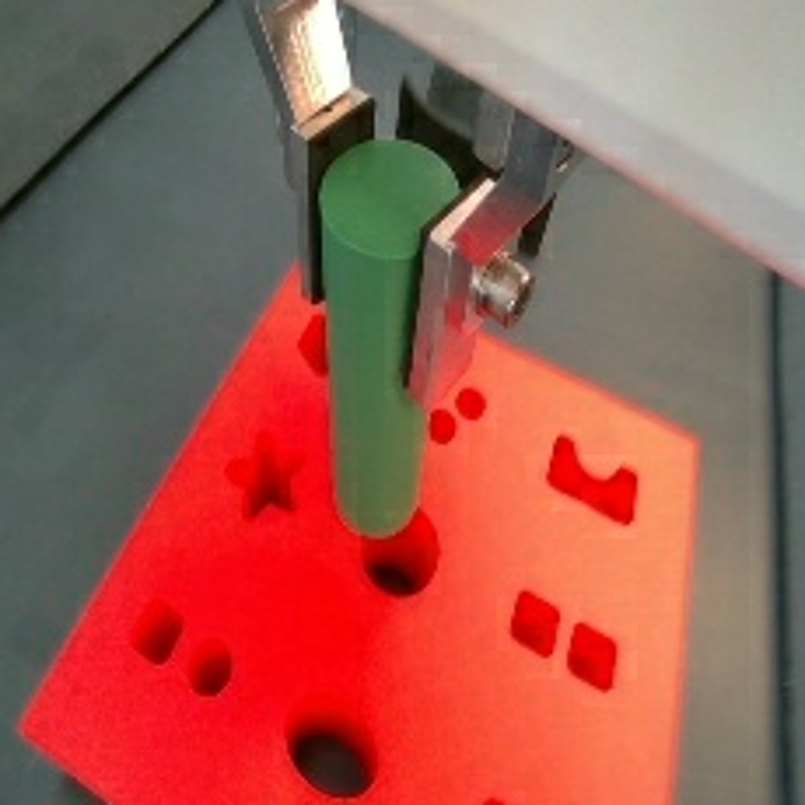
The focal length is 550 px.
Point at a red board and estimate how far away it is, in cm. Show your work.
Position in the image: (505, 670)
Endpoints: (150, 505), (673, 767)
Size in pixels = √((673 − 150)² + (767 − 505)²) = 585 px
Actual size ≈ 22.8 cm
Distance = focal length × actual size ÷ size in pixels = 550 × 22.8 ÷ 585 = 21.4 cm
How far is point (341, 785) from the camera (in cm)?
23.6
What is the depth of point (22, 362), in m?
0.342
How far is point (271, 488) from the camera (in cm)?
28.1
